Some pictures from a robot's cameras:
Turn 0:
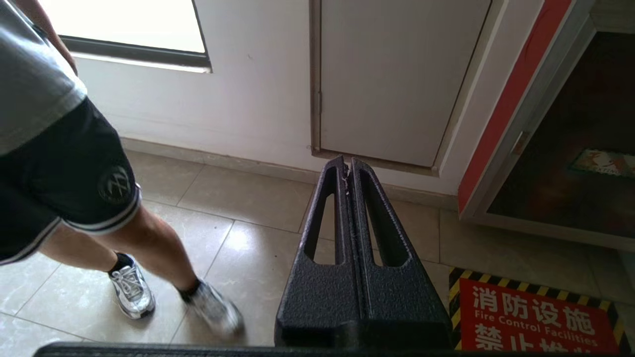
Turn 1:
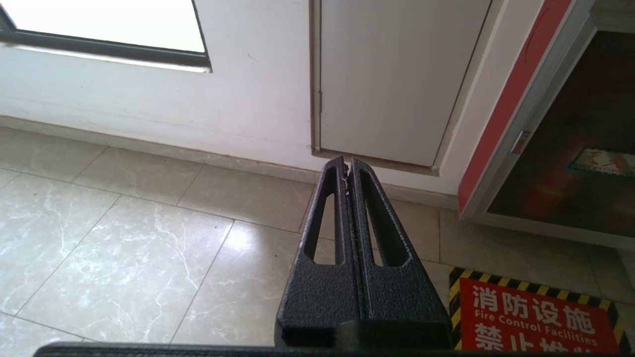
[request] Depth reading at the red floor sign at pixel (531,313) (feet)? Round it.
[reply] 4 ft
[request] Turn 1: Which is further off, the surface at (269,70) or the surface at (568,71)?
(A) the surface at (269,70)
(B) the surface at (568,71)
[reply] A
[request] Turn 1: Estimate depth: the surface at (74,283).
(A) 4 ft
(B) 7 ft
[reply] A
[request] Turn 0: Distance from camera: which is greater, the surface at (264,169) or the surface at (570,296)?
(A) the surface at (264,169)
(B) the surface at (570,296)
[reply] A
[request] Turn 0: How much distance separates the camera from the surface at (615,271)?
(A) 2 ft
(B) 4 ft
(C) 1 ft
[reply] B
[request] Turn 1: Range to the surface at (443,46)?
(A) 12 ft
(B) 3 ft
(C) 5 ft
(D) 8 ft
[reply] B
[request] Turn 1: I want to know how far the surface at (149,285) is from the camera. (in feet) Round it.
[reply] 4 ft
